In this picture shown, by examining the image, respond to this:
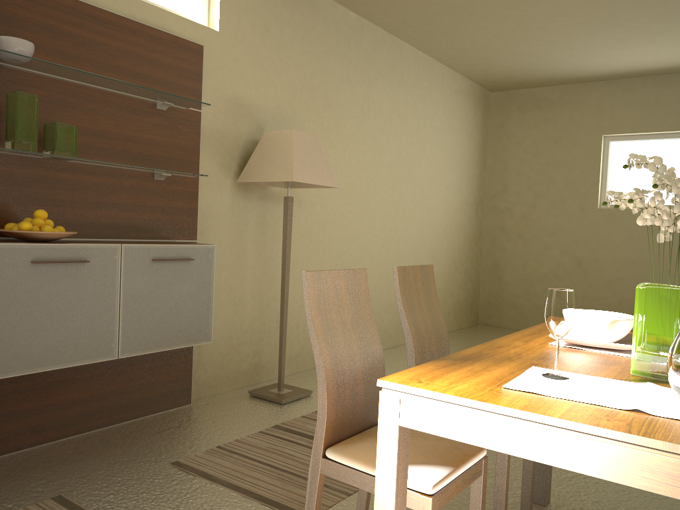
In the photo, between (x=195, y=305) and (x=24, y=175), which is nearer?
(x=24, y=175)

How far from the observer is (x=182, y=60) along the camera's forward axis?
11.6 feet

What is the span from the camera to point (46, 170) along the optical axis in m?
2.90

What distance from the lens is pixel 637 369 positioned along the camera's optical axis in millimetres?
1604

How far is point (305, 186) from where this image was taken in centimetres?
421

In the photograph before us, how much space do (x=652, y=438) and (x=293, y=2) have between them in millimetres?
4045

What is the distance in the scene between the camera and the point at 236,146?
3.98 meters

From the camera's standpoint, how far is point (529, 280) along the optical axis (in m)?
7.27

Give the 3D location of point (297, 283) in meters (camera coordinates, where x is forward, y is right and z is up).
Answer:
(4.60, -0.33, -0.22)

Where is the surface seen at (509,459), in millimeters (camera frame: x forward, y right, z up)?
(2105, 604, -732)

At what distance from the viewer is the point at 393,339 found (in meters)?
5.88

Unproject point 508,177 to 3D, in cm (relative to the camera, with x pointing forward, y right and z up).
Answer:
(742, 212, 97)

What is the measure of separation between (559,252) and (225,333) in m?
4.62

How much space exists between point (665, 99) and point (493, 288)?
288 centimetres

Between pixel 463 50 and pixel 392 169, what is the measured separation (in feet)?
4.70

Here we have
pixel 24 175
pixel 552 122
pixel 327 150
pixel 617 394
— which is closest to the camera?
pixel 617 394

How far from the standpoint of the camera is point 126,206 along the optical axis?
10.8ft

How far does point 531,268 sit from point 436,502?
19.8 feet

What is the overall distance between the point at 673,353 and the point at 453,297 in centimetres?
575

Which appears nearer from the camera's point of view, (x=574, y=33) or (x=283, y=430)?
(x=283, y=430)

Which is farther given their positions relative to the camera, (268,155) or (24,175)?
(268,155)

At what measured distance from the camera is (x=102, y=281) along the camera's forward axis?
2.81m

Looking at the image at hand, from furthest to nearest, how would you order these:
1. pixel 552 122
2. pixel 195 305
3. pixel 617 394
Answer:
1. pixel 552 122
2. pixel 195 305
3. pixel 617 394
